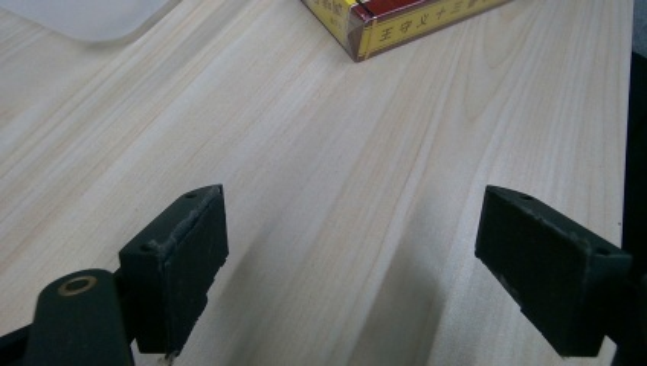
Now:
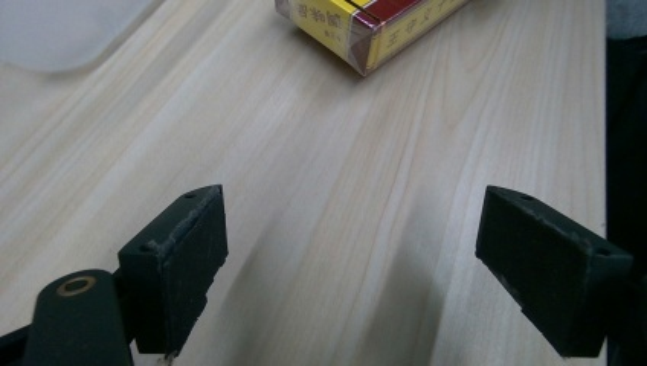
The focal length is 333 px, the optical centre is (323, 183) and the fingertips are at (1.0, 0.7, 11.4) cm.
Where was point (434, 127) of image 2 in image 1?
[454, 118]
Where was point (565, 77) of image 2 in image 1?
[588, 79]
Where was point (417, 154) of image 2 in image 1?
[436, 143]
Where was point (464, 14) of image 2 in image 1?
[490, 16]
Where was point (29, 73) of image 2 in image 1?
[71, 42]
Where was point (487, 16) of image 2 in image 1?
[513, 17]
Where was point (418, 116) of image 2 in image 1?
[440, 107]
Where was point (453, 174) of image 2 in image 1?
[471, 166]
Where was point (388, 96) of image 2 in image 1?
[411, 85]
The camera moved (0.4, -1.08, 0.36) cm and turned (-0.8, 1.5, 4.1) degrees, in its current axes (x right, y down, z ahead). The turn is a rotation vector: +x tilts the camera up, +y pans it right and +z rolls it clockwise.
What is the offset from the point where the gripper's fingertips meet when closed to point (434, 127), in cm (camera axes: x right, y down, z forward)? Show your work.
Match in image 1: (454, 118)
Lens distortion: small
With the camera's turn undone = (454, 118) rotated by (0.8, -1.5, -4.1) degrees = (439, 105)
Shift in y = 105 - 127 = -22 px
Pixels from centre = 105 - 183 = -78 px
Depth = (focal length * move down - pixels from centre * move ahead) / shift = (333 * (-1.08) - (-78) * 0.36) / (-22) = (-359.64 - (-28.08)) / (-22) = -331.56 / (-22) = 15.1 cm
Right of the camera = (x - centre x) * depth / focal length = (434 - 323) * 15.1 / 333 = 5.0 cm
Down from the camera = (y - centre y) * depth / focal length = (127 - 183) * 15.1 / 333 = -2.5 cm
Offset = (right, down, depth) - fingertips = (5.0, -2.5, 15.1) - (1.0, 0.7, 11.4) = (4.0, -3.2, 3.7) cm
Would closing now pinch that exact spot? no
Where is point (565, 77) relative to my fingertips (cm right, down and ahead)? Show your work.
Match in image 1: (588, 79)
Lens distortion: small
With the camera's turn undone = (588, 79) rotated by (0.8, -1.5, -4.1) degrees = (567, 58)
Shift in y = 58 - 77 = -19 px
Pixels from centre = 58 - 183 = -125 px
Depth = (focal length * move down - pixels from centre * move ahead) / shift = (333 * (-1.08) - (-125) * 0.36) / (-19) = (-359.64 - (-45)) / (-19) = -314.64 / (-19) = 16.6 cm
Right of the camera: about 12.2 cm
Down from the camera: about -5.4 cm
Offset = (right, down, depth) - fingertips = (12.2, -5.4, 16.6) - (1.0, 0.7, 11.4) = (11.2, -6.1, 5.2) cm
Would closing now pinch that exact spot? no
